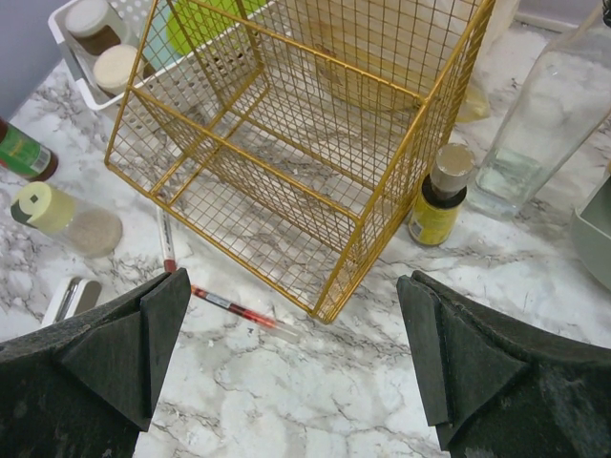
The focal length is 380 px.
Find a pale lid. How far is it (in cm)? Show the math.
Position in the image: (43, 207)
Edge pixels: (34, 226), (52, 187)
Size in pixels = √((52 - 34)² + (226 - 187)²) = 43 px
Physical size ≈ 4.3 cm
Distance from the camera = focal length × physical size / size in pixels = 380 × 4.3 / 43 = 38.0 cm
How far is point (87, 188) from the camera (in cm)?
50.8
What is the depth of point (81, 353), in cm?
8.1
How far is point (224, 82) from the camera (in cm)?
45.5
